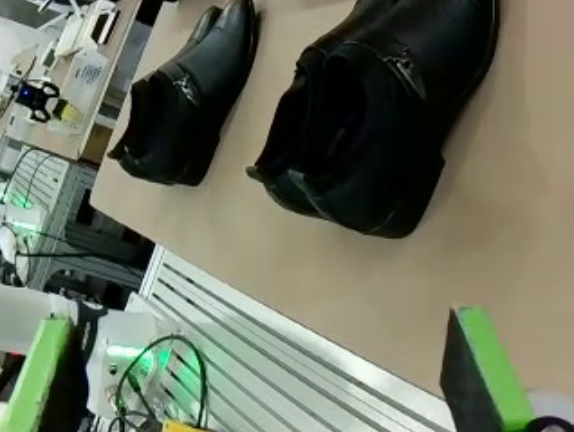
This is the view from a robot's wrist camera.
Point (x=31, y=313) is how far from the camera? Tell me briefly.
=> 0.995 metres from the camera.
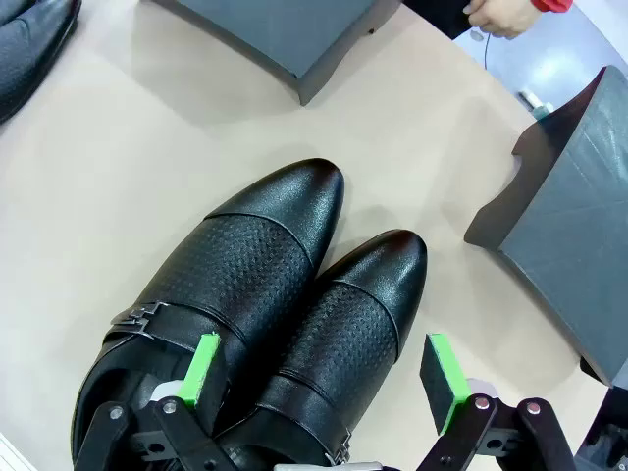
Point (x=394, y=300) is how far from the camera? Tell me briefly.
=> 0.226 metres from the camera.
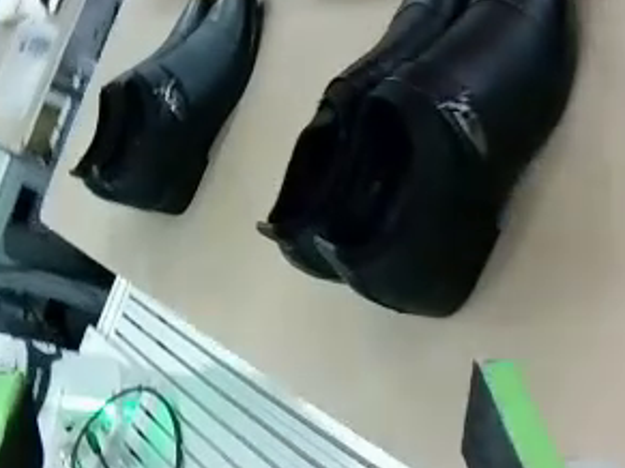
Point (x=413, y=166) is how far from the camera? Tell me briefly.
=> 0.450 metres from the camera.
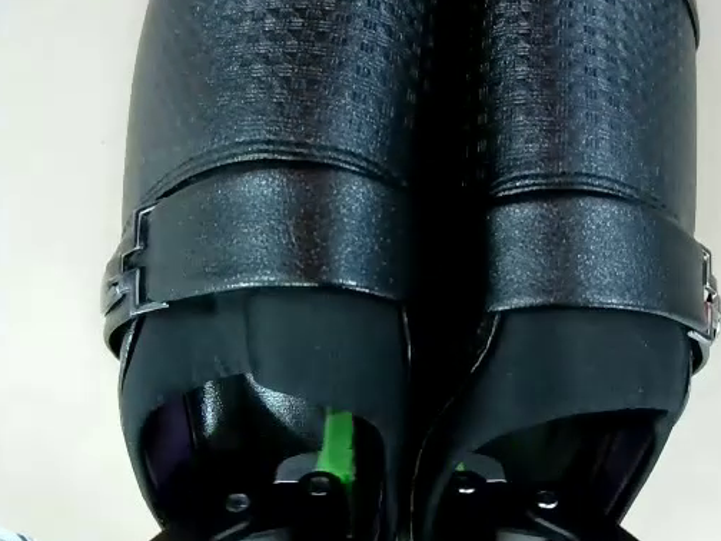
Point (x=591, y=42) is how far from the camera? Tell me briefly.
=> 0.100 metres from the camera.
